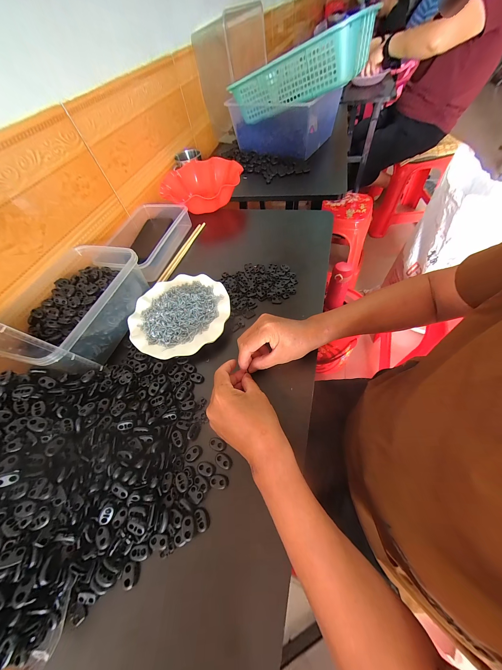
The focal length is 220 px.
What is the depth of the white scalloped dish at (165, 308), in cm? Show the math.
Opposite edges: (128, 318), (229, 318)
Real span ≈ 18.3 cm
Span in the image = 229 - 128 = 101 px
Depth = focal length × real span / span in the image = 220 × 18.3 / 101 = 39.9 cm
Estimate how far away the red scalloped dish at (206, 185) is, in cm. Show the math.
Opposite edges: (161, 184), (239, 183)
Real span ≈ 22.1 cm
Span in the image = √((239 - 161)² + (184 - 183)²) = 78 px
Depth = focal length × real span / span in the image = 220 × 22.1 / 78 = 62.3 cm
